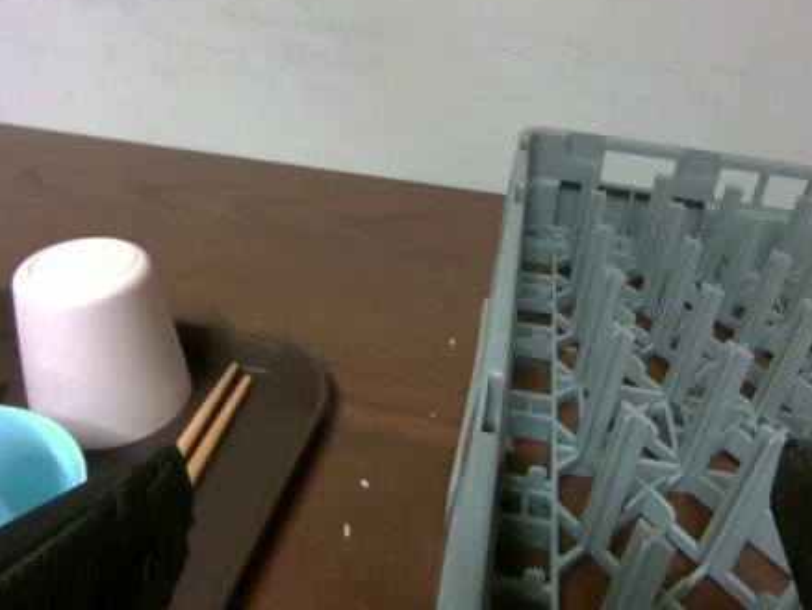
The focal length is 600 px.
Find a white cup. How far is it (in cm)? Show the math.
Location: (108, 384)
Endpoints: (66, 243), (125, 443)
Apparent size = sqrt((125 - 66)**2 + (443 - 243)**2) = 209 px
True size ~ 10.0 cm
Depth = focal length * true size / apparent size = 600 * 10.0 / 209 = 28.7 cm
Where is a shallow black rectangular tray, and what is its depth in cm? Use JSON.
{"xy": [280, 414], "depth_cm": 32.4}
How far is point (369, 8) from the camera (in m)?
0.542
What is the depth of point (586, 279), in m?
0.435
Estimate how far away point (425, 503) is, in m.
0.289
